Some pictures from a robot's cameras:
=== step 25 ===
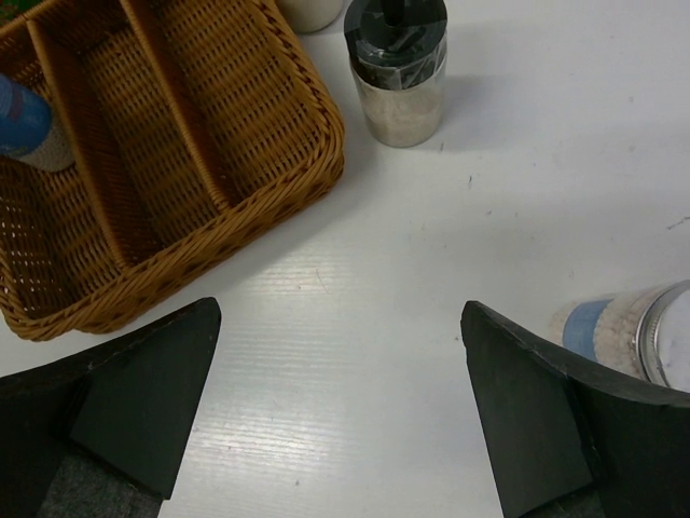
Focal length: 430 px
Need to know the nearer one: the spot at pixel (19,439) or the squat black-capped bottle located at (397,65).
The spot at pixel (19,439)
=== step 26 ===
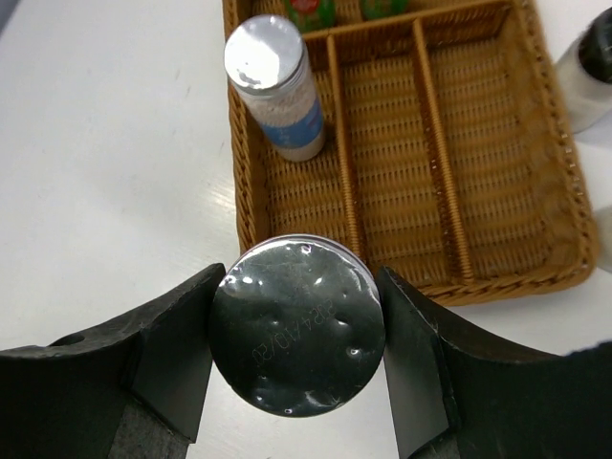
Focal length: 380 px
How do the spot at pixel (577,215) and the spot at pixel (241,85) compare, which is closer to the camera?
The spot at pixel (241,85)
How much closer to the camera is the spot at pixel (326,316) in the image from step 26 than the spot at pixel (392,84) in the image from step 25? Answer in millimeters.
143 mm
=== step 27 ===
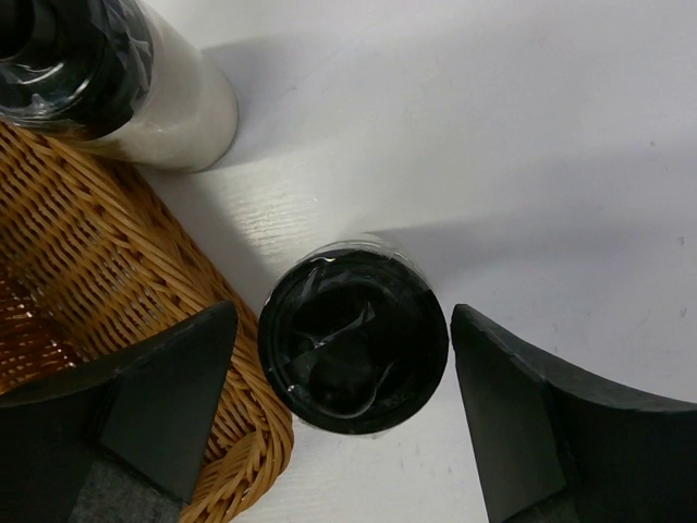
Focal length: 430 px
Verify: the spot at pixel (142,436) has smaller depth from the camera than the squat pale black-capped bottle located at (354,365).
Yes
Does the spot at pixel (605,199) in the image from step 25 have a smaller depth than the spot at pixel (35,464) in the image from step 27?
No
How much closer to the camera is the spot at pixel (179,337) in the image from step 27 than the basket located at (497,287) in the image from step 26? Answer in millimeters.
193 mm
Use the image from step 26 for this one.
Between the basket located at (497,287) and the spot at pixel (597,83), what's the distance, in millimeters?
179 mm
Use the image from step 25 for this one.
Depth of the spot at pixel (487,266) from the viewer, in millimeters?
321 mm
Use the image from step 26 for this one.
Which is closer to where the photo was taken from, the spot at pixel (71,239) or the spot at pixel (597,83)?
The spot at pixel (597,83)
